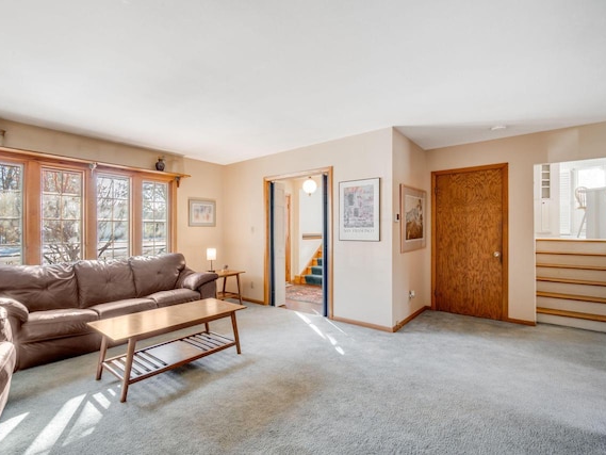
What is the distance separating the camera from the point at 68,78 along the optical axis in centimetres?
240

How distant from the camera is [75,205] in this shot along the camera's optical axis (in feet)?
12.8

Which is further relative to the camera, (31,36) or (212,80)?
(212,80)

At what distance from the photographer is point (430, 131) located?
12.8 feet

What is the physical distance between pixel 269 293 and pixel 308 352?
2062 mm

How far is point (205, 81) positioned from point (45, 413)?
106 inches

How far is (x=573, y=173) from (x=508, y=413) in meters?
6.48

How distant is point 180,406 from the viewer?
2.11 metres

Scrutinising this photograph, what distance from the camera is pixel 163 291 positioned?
404cm

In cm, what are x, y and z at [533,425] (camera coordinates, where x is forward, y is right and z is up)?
(196, 146, -126)

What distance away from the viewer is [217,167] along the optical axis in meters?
5.64

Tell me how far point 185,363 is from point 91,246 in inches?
99.9

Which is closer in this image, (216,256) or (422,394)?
(422,394)

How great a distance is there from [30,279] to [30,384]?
4.02ft

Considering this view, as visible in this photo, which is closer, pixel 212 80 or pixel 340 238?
pixel 212 80

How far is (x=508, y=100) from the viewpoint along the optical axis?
294 centimetres

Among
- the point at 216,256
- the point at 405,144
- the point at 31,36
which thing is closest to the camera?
the point at 31,36

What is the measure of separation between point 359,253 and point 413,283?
1057 millimetres

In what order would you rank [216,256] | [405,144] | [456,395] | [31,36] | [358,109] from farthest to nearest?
1. [216,256]
2. [405,144]
3. [358,109]
4. [456,395]
5. [31,36]

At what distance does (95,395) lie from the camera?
2216 millimetres

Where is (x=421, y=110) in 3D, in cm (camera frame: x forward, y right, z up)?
(317, 122, 122)

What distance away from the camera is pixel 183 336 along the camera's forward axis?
346 centimetres

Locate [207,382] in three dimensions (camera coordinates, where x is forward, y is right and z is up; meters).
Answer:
(2.44, -0.79, -1.27)
